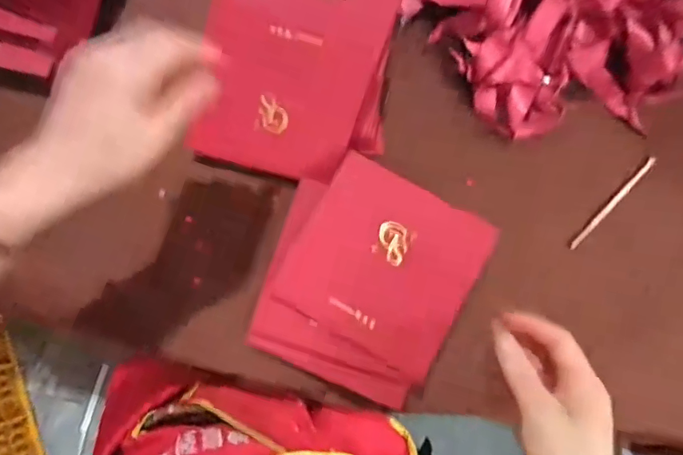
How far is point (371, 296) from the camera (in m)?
0.376
